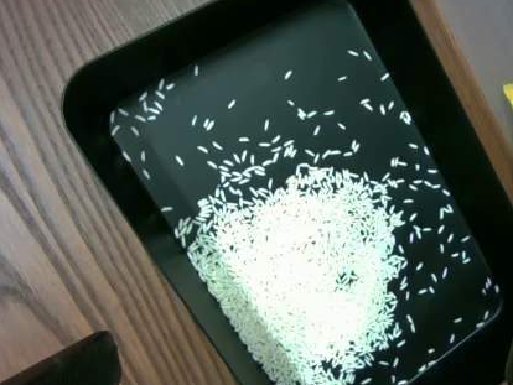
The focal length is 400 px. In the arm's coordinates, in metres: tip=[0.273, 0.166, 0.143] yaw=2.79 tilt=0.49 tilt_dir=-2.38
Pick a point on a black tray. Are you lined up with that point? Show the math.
Black tray: at (190, 42)
Where the gripper would land: (255, 261)
Gap right in the picture ≈ -0.038 m
Gap up in the picture ≈ 0.121 m
Picture right, in the arm's axes = (cos(yaw), sin(yaw)) = (cos(2.79), sin(2.79)) = (-0.939, 0.344)
Picture up, in the arm's axes = (-sin(yaw), cos(yaw)) = (-0.344, -0.939)
Move = gap right · picture right + gap up · picture up = -0.038 · (-0.939, 0.344) + 0.121 · (-0.344, -0.939) = (-0.006, -0.127) m
Target = tip + move = (0.273, 0.166) + (-0.006, -0.127) = (0.267, 0.039) m
Distance to move = √((-0.006)² + (-0.127)²) = 0.127 m
Lined up (within 0.02 m)? 0.127 ≥ 0.02, so no
